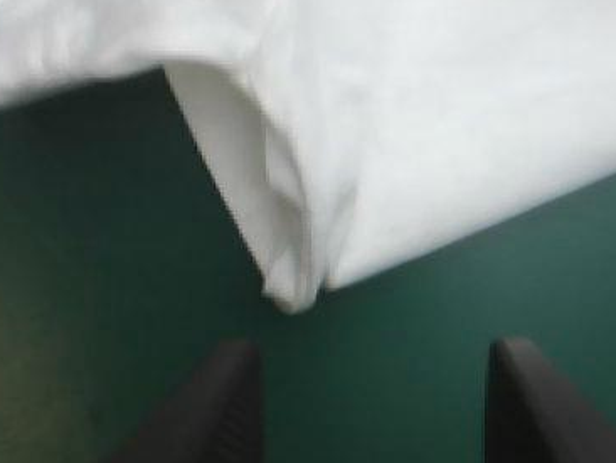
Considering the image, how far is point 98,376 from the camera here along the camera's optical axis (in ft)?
0.74

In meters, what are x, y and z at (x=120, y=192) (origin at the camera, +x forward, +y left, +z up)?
(0.218, 0.048, 0.010)

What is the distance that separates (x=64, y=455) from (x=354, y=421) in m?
0.07

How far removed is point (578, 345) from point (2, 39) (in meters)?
0.17

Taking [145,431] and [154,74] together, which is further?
[154,74]

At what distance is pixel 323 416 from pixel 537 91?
0.342 ft

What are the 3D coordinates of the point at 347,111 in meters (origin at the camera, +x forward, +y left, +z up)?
(0.205, -0.010, 0.030)

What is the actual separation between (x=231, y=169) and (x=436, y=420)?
0.291 ft

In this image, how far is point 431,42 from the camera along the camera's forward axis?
20.7cm

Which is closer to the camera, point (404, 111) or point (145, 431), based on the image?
point (145, 431)

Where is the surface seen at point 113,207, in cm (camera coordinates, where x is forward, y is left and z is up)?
(21.9, 5.0, 0.6)

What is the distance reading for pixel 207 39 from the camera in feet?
0.58

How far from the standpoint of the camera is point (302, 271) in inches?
8.34

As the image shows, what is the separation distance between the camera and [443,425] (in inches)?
9.08

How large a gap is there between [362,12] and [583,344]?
4.28 inches

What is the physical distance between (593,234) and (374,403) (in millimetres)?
75

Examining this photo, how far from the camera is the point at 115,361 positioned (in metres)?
0.22

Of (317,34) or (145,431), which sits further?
(317,34)

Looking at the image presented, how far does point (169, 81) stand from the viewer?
21.2 centimetres

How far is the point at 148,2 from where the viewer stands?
18.3 centimetres

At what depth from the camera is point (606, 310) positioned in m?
0.23
